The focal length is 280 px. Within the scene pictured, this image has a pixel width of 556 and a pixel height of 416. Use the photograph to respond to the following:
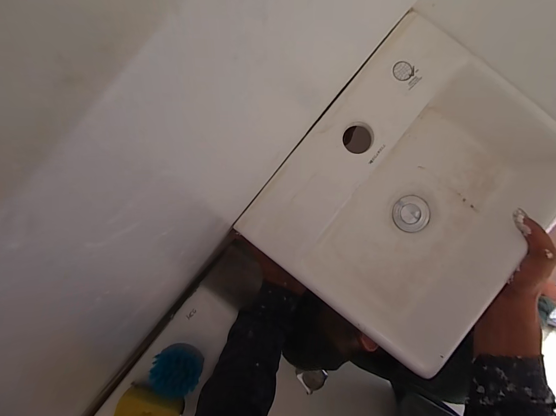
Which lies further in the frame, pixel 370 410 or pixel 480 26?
pixel 370 410

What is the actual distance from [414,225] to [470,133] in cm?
14.9

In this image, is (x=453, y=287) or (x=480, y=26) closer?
(x=480, y=26)

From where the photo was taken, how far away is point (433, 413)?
0.66 meters

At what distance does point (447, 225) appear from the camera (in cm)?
41.4

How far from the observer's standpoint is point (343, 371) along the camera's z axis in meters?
0.77

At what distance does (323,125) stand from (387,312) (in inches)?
10.28

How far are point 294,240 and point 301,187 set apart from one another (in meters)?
0.06

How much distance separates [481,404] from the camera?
13.13 inches

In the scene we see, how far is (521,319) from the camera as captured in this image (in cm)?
32.5

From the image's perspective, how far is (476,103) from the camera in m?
0.37

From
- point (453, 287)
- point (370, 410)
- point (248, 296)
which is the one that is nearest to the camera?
point (453, 287)

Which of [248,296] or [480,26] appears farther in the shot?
[248,296]

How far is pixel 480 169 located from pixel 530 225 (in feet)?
0.37

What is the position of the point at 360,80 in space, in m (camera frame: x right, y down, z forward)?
(0.097, -0.151, 0.335)

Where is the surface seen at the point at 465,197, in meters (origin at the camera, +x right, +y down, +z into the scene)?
(0.273, -0.015, 0.413)

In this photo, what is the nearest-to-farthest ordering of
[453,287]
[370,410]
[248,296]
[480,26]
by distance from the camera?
1. [480,26]
2. [453,287]
3. [248,296]
4. [370,410]

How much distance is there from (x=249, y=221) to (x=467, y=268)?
0.987 ft

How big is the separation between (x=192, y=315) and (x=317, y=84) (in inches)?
13.98

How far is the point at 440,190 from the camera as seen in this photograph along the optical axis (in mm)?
410

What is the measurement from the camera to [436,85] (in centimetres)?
33.7

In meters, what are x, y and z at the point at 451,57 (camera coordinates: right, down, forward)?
(0.207, -0.180, 0.339)

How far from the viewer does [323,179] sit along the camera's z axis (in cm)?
32.8
